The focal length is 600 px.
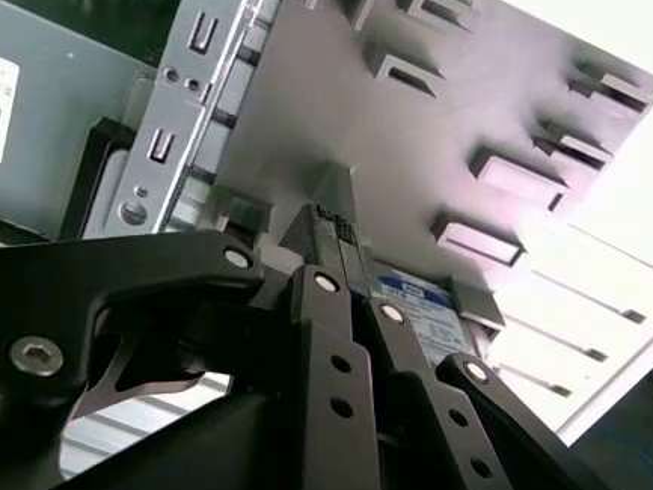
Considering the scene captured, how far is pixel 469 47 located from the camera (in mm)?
342

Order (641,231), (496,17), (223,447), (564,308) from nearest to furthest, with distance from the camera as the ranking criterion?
(223,447) → (496,17) → (641,231) → (564,308)

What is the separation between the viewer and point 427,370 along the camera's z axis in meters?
0.114

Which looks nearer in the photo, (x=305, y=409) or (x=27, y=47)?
(x=305, y=409)

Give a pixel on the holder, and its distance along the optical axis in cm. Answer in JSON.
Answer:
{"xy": [444, 89], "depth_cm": 35.1}

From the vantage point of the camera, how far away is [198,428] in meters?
0.078

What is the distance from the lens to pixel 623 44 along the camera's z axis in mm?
349

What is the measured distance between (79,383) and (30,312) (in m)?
0.014

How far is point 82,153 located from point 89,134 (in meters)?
0.017

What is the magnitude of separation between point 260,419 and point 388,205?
12.09 inches

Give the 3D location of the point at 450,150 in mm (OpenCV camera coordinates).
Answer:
(73, -56, 368)

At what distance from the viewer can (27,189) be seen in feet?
0.683

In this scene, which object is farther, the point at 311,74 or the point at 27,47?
the point at 311,74

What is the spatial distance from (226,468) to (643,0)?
1.176 ft

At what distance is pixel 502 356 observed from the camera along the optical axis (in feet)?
1.499

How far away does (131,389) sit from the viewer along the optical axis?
0.101 meters

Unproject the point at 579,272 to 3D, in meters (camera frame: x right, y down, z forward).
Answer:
(0.173, 0.019, 0.422)

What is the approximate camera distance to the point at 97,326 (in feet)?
0.290
